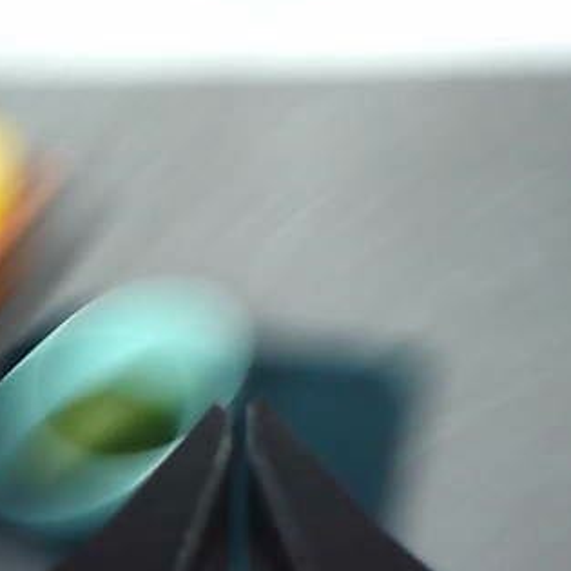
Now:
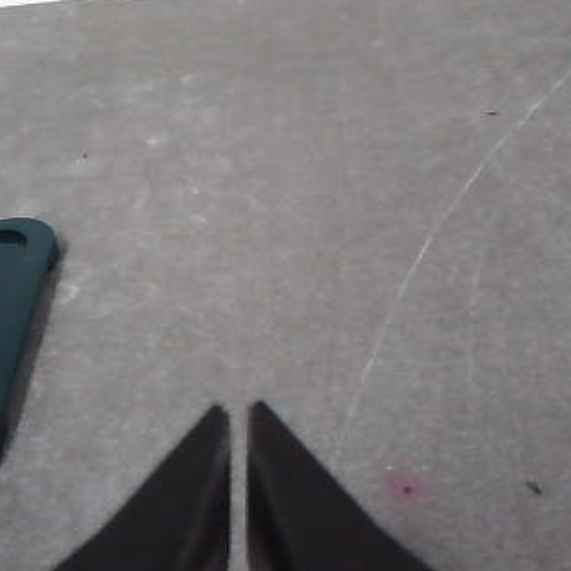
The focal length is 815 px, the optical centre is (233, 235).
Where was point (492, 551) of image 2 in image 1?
out of view
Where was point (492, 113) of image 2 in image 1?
out of view
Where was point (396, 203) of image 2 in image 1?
out of view
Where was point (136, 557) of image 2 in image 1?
on the gripper
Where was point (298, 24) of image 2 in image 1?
out of view
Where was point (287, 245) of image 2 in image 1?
out of view
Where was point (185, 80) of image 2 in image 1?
[541, 194]
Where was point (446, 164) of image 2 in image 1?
out of view
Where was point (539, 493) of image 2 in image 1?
out of view
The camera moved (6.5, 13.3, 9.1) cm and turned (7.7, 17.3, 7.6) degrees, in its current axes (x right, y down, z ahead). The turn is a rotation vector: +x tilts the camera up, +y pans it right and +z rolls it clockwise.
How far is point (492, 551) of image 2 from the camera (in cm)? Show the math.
Same point in image 1: out of view, so can't triangulate
Estimated depth ~ 22.7 cm
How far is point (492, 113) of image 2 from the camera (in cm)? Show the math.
Same point in image 1: out of view, so can't triangulate
Estimated depth ~ 44.1 cm
